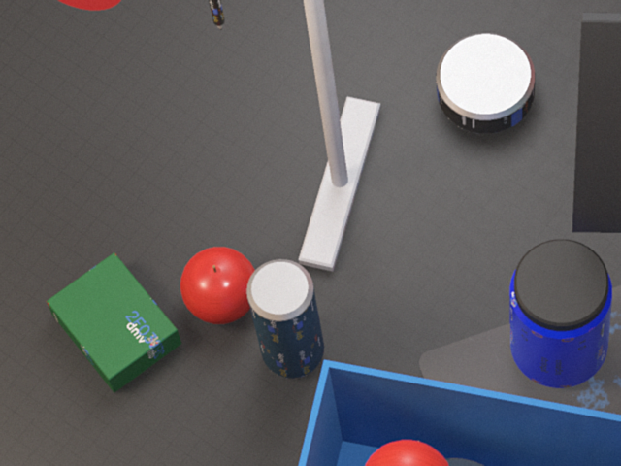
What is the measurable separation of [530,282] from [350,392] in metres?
0.166

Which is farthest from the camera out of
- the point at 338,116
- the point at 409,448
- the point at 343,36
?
the point at 343,36

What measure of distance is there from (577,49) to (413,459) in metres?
0.496

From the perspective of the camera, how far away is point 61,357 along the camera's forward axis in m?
2.177

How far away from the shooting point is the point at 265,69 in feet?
7.469

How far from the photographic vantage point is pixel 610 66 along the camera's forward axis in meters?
1.826

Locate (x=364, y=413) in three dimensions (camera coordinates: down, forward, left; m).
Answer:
(0.143, 2.047, -0.043)

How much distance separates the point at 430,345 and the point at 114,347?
10.39 inches

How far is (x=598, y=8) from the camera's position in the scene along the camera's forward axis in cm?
227.7

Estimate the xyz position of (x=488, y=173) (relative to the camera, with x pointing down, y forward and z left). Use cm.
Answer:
(-5.1, 221.9, -15.3)

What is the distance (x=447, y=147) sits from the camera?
223.2 centimetres

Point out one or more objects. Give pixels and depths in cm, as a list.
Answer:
- can [286,317]: 203.4 cm

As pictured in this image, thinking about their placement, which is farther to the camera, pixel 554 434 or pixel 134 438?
pixel 134 438

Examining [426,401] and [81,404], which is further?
[81,404]

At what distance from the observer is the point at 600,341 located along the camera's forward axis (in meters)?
2.067

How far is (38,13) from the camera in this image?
231.7 centimetres

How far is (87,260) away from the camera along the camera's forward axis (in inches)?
87.10

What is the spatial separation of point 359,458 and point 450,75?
348mm
